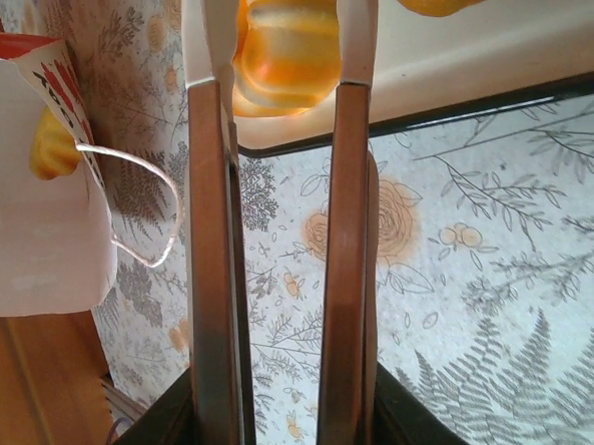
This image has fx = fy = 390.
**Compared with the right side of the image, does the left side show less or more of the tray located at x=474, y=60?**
less

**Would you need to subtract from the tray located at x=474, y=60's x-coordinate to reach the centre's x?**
yes

